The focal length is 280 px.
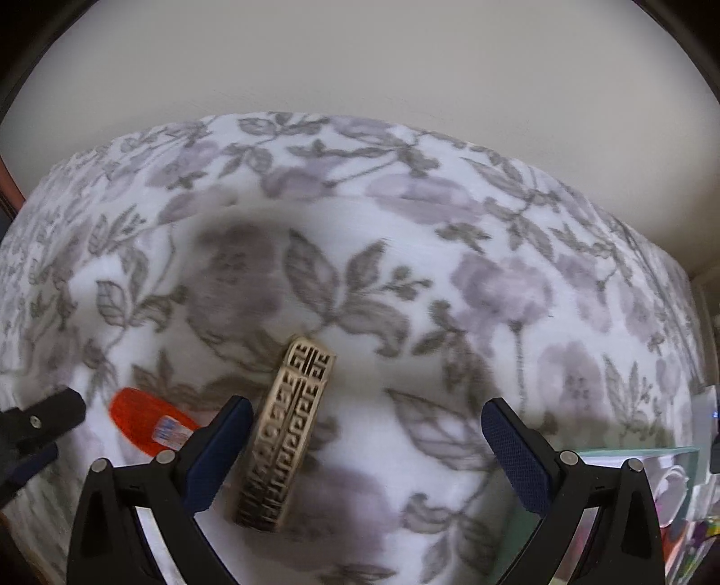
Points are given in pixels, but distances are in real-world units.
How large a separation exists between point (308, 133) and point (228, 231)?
0.12 m

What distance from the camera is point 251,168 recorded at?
17.3 centimetres

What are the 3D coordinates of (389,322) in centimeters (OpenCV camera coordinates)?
(1.1, 0.3, 13.3)

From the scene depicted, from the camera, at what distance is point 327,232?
0.487 feet

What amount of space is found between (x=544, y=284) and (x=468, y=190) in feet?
0.28

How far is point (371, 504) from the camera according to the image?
0.10 meters

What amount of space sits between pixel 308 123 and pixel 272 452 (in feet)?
0.82

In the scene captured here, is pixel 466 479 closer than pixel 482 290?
Yes

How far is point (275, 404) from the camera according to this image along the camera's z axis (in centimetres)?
9.9

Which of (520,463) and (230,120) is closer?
(520,463)

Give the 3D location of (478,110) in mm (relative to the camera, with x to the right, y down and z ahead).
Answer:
(105, -192, 188)

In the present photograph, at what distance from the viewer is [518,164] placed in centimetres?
20.1

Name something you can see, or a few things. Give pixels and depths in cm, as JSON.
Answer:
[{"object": "gold fret-patterned bar", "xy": [287, 434], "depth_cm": 10.0}, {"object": "orange tube", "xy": [148, 420], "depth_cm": 8.6}]

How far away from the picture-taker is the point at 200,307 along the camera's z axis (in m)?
0.13

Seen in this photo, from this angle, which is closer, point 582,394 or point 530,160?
point 582,394

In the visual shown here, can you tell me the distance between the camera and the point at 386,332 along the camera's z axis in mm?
131

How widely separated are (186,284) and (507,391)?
0.18 metres

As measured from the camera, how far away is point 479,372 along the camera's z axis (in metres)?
0.13
